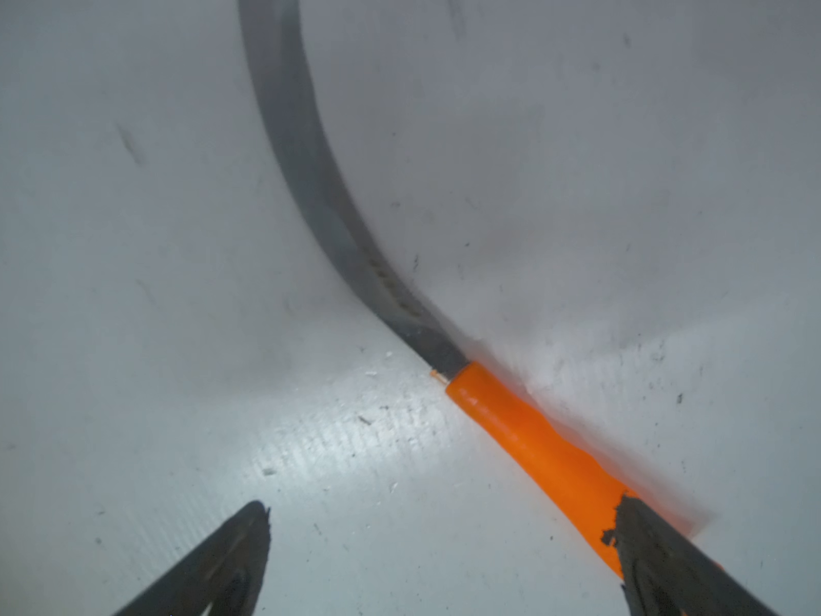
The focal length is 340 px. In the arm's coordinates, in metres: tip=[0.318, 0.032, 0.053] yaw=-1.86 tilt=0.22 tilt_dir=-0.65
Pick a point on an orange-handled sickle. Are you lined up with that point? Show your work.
Orange-handled sickle: pixel (566, 471)
Going straight down, the gripper lands at: (411, 438)
Offset right in the image ≈ 0.052 m
Offset up in the image ≈ -0.004 m
Image right, in the arm's axes = (cos(yaw), sin(yaw)) = (cos(-1.86), sin(-1.86)) = (-0.285, -0.958)
Image up, in the arm's axes = (-sin(yaw), cos(yaw)) = (0.958, -0.285)
Move = offset right × image right + offset up × image up = 0.052 × (-0.285, -0.958) + (-0.004) × (0.958, -0.285) = (-0.019, -0.049) m
Goal = tip + move = (0.318, 0.032) + (-0.019, -0.049) = (0.299, -0.017) m
Length of the move = √((-0.019)² + (-0.049)²) = 0.053 m
Lined up (within 0.02 m)? 0.053 ≥ 0.02, so no
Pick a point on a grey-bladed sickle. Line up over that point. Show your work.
Grey-bladed sickle: pixel (281, 39)
Going straight down, the gripper lands at: (411, 438)
Offset right in the image ≈ -0.035 m
Offset up in the image ≈ 0.115 m
Image right, in the arm's axes = (cos(yaw), sin(yaw)) = (cos(-1.86), sin(-1.86)) = (-0.285, -0.958)
Image up, in the arm's axes = (-sin(yaw), cos(yaw)) = (0.958, -0.285)
Move = offset right × image right + offset up × image up = -0.035 × (-0.285, -0.958) + 0.115 × (0.958, -0.285) = (0.120, 0.001) m
Goal = tip + move = (0.318, 0.032) + (0.120, 0.001) = (0.438, 0.033) m
Length of the move = √(0.120² + 0.001²) = 0.120 m
Lined up before moving (within 0.02 m)? 0.120 ≥ 0.02, so no
